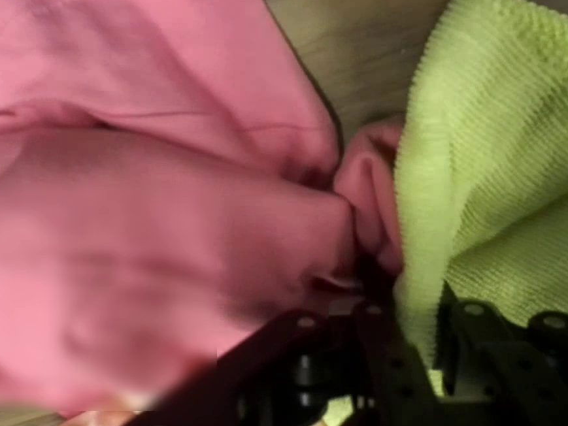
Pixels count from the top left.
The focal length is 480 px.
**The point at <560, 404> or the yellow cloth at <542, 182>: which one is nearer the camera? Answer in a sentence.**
The point at <560, 404> sits closer.

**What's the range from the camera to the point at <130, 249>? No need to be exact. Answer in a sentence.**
The point at <130, 249> sits about 0.15 m away.

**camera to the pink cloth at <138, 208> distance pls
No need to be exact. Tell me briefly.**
Depth: 0.15 m.

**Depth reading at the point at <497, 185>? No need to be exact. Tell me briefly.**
0.14 m, roughly.

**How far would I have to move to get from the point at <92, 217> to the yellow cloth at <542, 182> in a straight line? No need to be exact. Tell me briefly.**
Best guess: 0.13 m.

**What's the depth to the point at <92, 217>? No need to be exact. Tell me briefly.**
Looks like 0.14 m.

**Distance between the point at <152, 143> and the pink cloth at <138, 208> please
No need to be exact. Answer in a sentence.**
It's about 0.02 m.

